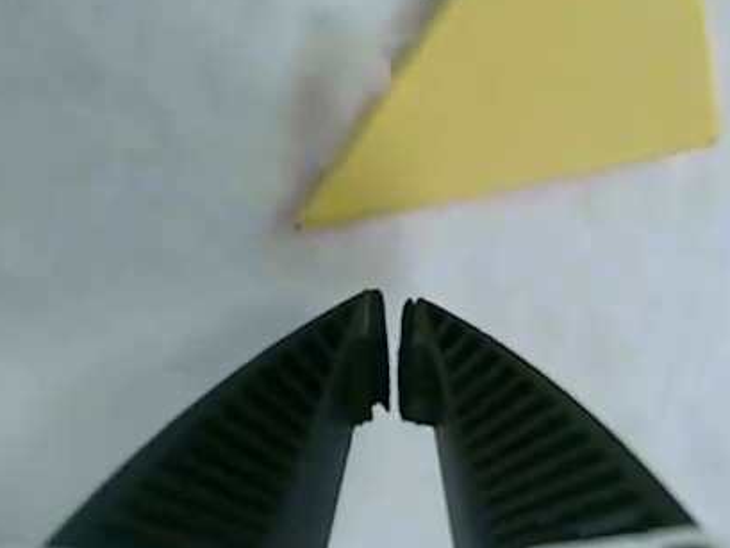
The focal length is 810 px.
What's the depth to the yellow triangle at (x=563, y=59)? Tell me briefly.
The yellow triangle at (x=563, y=59) sits 14 centimeters from the camera.
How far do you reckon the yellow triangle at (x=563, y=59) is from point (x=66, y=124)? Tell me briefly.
Measured point to point, the yellow triangle at (x=563, y=59) and point (x=66, y=124) are 9 centimeters apart.
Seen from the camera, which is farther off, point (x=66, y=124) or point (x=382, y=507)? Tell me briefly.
As for point (x=66, y=124) and point (x=382, y=507), the farther away is point (x=382, y=507).
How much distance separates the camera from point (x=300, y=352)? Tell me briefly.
The range from the camera to point (x=300, y=352) is 12 centimeters.
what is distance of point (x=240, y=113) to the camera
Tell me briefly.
Measured from the camera, point (x=240, y=113) is 14 centimeters away.
